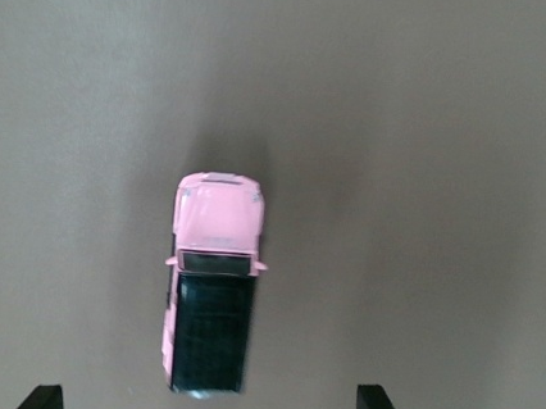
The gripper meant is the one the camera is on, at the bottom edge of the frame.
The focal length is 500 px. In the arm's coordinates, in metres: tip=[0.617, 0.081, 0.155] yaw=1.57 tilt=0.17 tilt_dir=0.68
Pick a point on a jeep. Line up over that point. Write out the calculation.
Jeep: pixel (212, 296)
Spot straight below the gripper: (202, 281)
Offset right in the picture ~ 0.005 m
Offset up in the picture ~ -0.010 m
Picture right, in the arm's axes = (cos(yaw), sin(yaw)) = (cos(1.57), sin(1.57)) = (0.001, 1.000)
Picture up, in the arm's axes = (-sin(yaw), cos(yaw)) = (-1.000, 0.001)
Move = offset right * picture right + offset up * picture up = 0.005 * (0.001, 1.000) + (-0.010) * (-1.000, 0.001) = (0.010, 0.005) m
Goal = tip + move = (0.617, 0.081) + (0.010, 0.005) = (0.627, 0.086) m
Length of the move = sqrt(0.010**2 + 0.005**2) = 0.011 m
Lined up before the move (within 0.02 m)? 0.011 < 0.02, so yes
